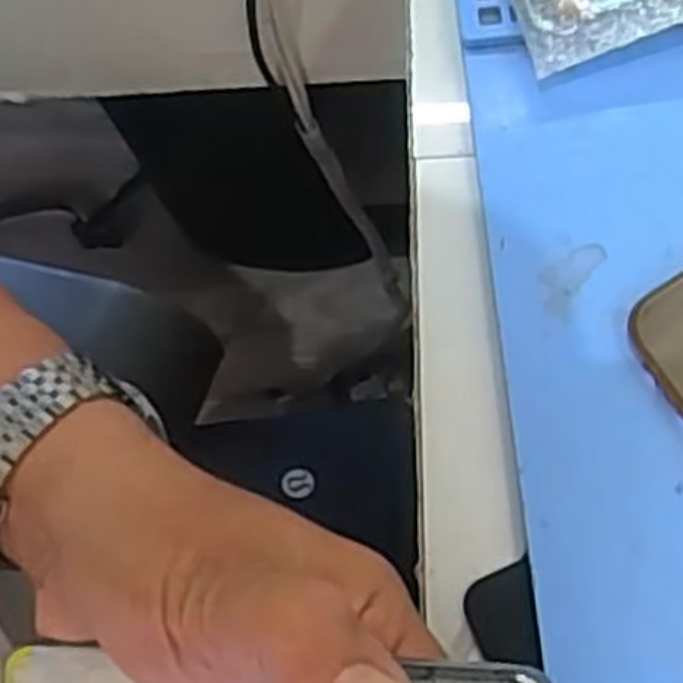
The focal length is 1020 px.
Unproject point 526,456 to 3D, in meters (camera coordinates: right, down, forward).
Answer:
(0.052, 0.032, 0.282)

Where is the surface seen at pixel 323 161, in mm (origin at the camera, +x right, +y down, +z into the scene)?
(-9, -96, 540)

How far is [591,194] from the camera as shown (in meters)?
0.306

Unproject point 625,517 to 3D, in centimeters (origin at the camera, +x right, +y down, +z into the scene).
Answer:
(7.7, 4.7, 27.2)

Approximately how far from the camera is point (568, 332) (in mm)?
294

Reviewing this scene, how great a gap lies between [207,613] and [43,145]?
114.9cm

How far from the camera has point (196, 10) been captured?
43.5 cm

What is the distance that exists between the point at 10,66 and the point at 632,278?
312 mm

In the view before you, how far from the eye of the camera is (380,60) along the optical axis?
0.464m

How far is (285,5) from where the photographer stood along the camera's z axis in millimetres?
414

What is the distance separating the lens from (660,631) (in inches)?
10.35

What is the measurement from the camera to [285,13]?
418 mm

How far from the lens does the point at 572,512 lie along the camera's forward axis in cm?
27.5

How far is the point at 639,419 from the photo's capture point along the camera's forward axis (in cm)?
28.1
